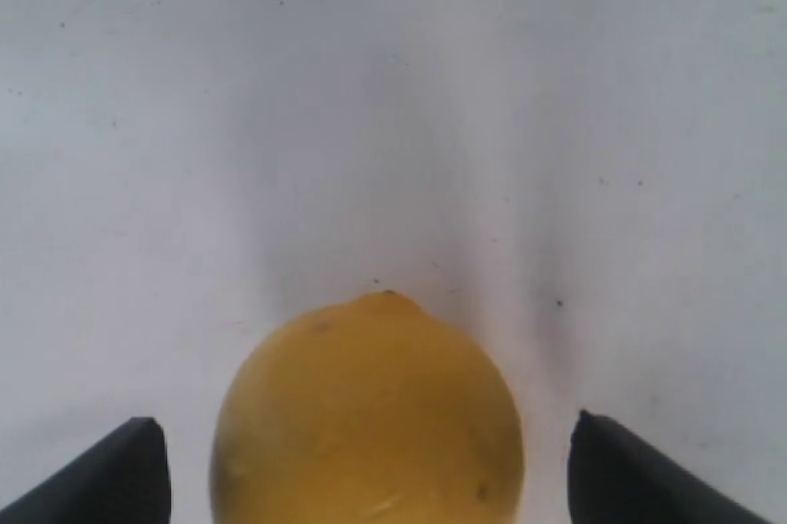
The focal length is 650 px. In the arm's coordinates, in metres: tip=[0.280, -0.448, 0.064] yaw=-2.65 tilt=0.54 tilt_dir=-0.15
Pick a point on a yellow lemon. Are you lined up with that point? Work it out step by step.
Yellow lemon: at (370, 464)
Going straight down, the gripper lands at: (369, 463)
Error right in the picture ≈ 0.012 m
Error up in the picture ≈ 0.008 m
Picture right, in the arm's axes = (cos(yaw), sin(yaw)) = (cos(-2.65), sin(-2.65)) = (-0.882, -0.472)
Picture up, in the arm's axes = (-sin(yaw), cos(yaw)) = (0.472, -0.882)
Move = error right * picture right + error up * picture up = 0.012 * (-0.882, -0.472) + 0.008 * (0.472, -0.882) = (-0.007, -0.013) m
Goal = tip + move = (0.280, -0.448) + (-0.007, -0.013) = (0.273, -0.461) m
Distance to move = sqrt((-0.007)^2 + (-0.013)^2) = 0.015 m
Lined up (within 0.02 m)? 0.015 < 0.02, so yes
